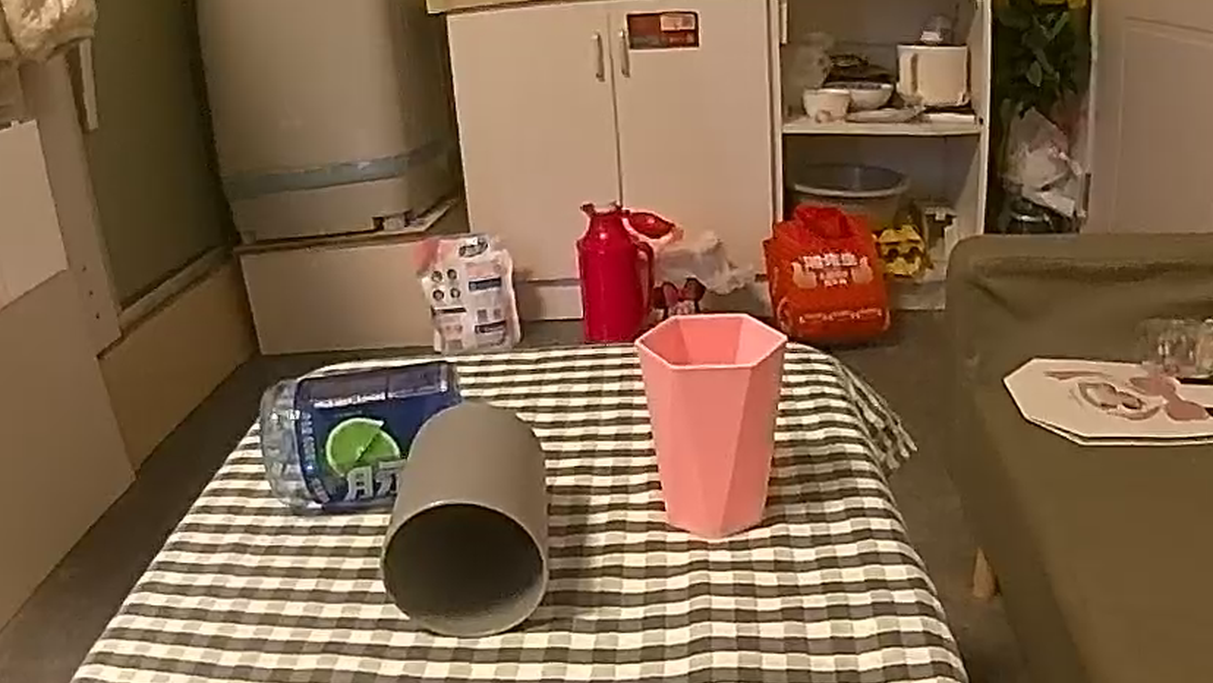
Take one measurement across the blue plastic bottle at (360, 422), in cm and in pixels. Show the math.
True span: about 7.6 cm
Edges: (354, 369), (370, 507)
Span in pixels = sqrt((370 - 354)^2 + (507 - 369)^2) = 139 px
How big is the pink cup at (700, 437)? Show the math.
True span: about 10.7 cm
Edges: (690, 532), (715, 313)
Span in pixels = sqrt((715 - 690)^2 + (532 - 313)^2) = 220 px
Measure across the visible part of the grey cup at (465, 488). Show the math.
True span: about 11.2 cm
Edges: (465, 400), (465, 635)
Span in pixels = 635 - 400 = 235 px
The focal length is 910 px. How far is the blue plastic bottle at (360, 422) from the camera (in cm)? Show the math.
Distance = focal length * true span / span in pixels = 910 * 7.6 / 139 = 49.8 cm
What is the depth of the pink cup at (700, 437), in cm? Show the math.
Distance = focal length * true span / span in pixels = 910 * 10.7 / 220 = 44.3 cm
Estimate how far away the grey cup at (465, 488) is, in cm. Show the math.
Distance = focal length * true span / span in pixels = 910 * 11.2 / 235 = 43.4 cm
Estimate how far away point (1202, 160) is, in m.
1.391
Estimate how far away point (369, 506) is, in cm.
49.0
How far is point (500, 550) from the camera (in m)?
0.432
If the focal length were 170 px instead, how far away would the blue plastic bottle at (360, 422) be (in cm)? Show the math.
Distance = focal length * true span / span in pixels = 170 * 7.6 / 139 = 9.3 cm
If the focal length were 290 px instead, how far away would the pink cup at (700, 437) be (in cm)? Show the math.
Distance = focal length * true span / span in pixels = 290 * 10.7 / 220 = 14.1 cm
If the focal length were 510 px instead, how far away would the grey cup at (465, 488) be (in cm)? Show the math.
Distance = focal length * true span / span in pixels = 510 * 11.2 / 235 = 24.3 cm
